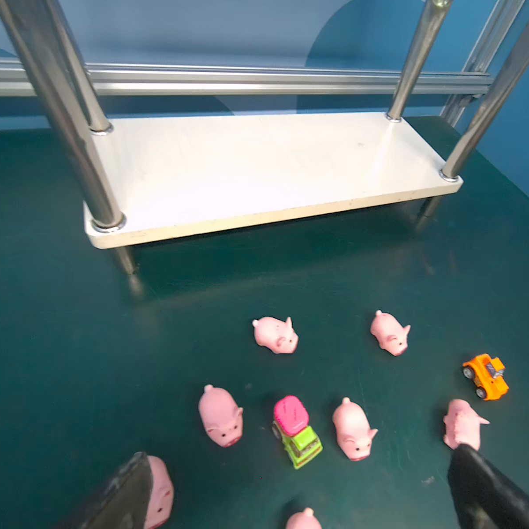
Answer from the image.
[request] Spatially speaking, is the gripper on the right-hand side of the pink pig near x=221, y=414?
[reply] yes
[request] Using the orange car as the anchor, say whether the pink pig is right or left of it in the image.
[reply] left
